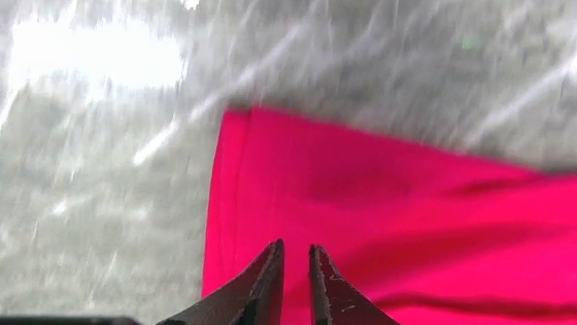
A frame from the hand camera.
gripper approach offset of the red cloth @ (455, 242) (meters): 0.03
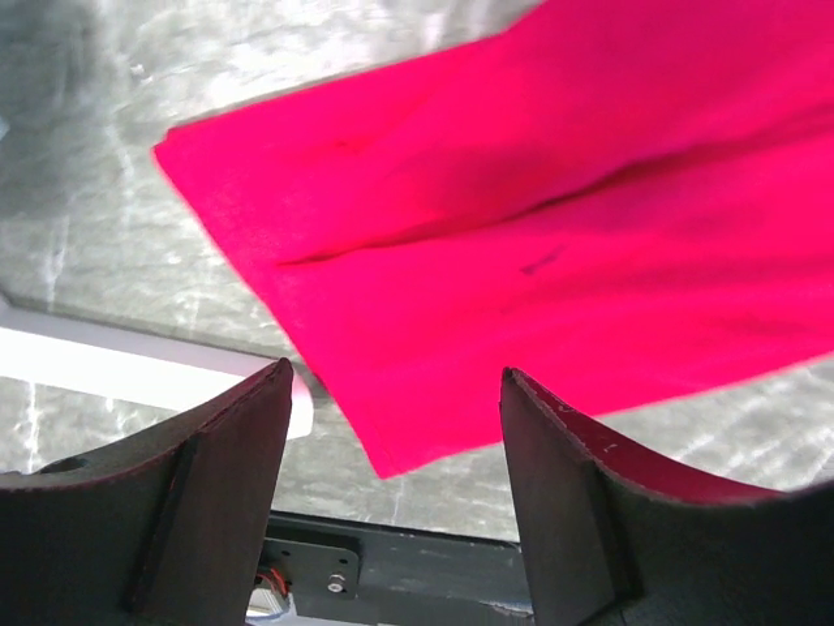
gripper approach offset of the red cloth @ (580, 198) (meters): 0.08
